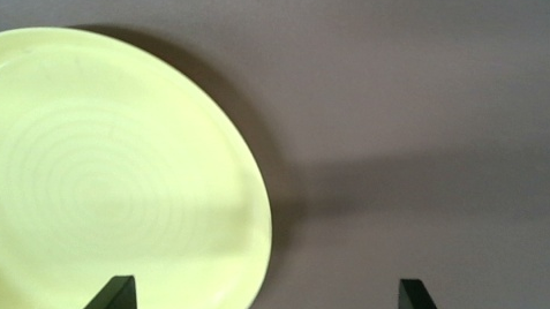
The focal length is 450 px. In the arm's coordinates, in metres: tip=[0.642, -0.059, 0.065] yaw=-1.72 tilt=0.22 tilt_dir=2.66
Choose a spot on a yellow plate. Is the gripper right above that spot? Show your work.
Yellow plate: at (87, 166)
Going straight down, the gripper lands at: (288, 205)
Offset right in the image ≈ -0.099 m
Offset up in the image ≈ 0.021 m
Image right, in the arm's axes = (cos(yaw), sin(yaw)) = (cos(-1.72), sin(-1.72)) = (-0.149, -0.989)
Image up, in the arm's axes = (-sin(yaw), cos(yaw)) = (0.989, -0.149)
Move = offset right × image right + offset up × image up = -0.099 × (-0.149, -0.989) + 0.021 × (0.989, -0.149) = (0.036, 0.095) m
Goal = tip + move = (0.642, -0.059) + (0.036, 0.095) = (0.678, 0.036) m
Length of the move = √(0.036² + 0.095²) = 0.102 m
Lined up (within 0.02 m)? 0.102 ≥ 0.02, so no
